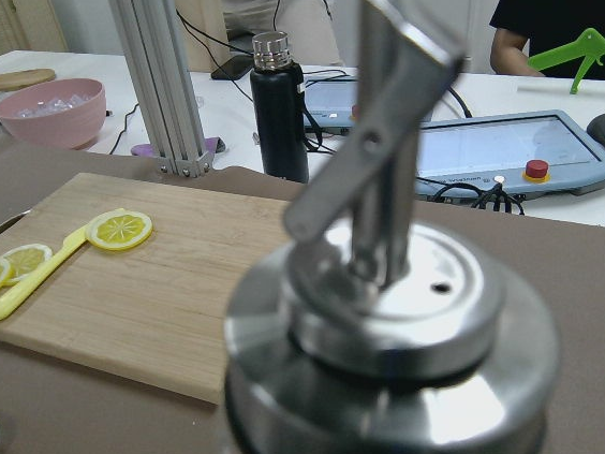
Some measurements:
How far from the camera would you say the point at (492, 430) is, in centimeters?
Depth: 12.7 centimeters.

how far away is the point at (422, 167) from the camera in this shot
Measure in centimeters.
Its depth is about 74.0 centimeters.

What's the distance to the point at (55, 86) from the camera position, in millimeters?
The camera is 1010 millimeters from the point at (55, 86).

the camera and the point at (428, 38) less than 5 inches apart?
yes

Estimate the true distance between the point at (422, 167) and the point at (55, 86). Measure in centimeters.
~75.2 centimeters

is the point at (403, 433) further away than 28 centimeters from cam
no

